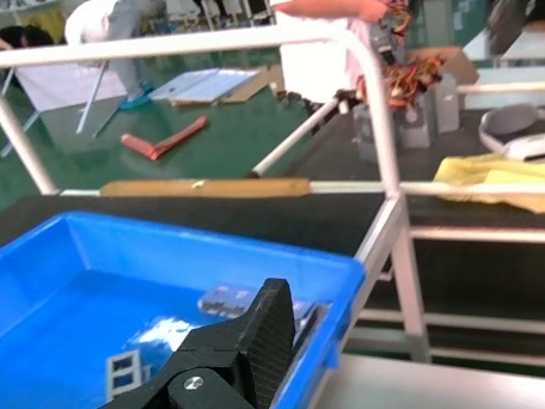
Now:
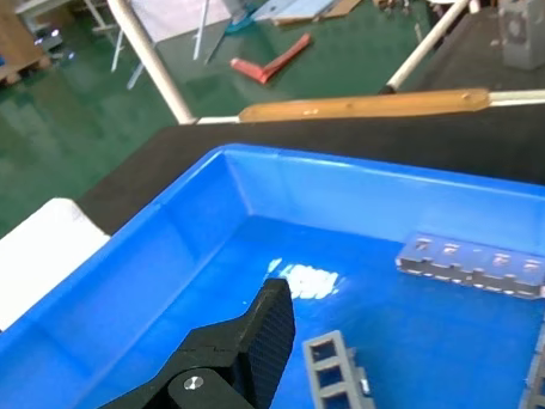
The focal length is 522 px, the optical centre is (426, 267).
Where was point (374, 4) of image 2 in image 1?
[273, 94]
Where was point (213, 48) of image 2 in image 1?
[103, 122]
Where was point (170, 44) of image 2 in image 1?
[55, 115]
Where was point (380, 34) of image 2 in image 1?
[279, 121]
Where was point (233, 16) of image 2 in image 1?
[129, 93]
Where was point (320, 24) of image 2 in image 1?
[219, 108]
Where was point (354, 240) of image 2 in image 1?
[170, 290]
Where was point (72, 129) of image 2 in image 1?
out of view
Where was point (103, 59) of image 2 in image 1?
out of view
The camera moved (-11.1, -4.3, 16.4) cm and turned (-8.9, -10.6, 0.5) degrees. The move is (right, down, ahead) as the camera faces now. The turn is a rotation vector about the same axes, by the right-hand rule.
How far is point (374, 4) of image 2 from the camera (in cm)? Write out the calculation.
Match in image 1: (273, 94)
Lens distortion: small
Corrected for the turn = (273, 94) rotated by (8.9, 10.6, -0.5) degrees = (365, 8)
Shift in x = 365 − 374 = -9 px, too small to triangulate
Depth by eye ≈ 471.7 cm
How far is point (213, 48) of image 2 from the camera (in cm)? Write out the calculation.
Match in image 1: (103, 122)
Lens distortion: small
Corrected for the turn = (103, 122) rotated by (8.9, 10.6, -0.5) degrees = (210, 50)
Shift in x = 210 − 213 = -3 px, too small to triangulate
Depth by eye ≈ 442.5 cm
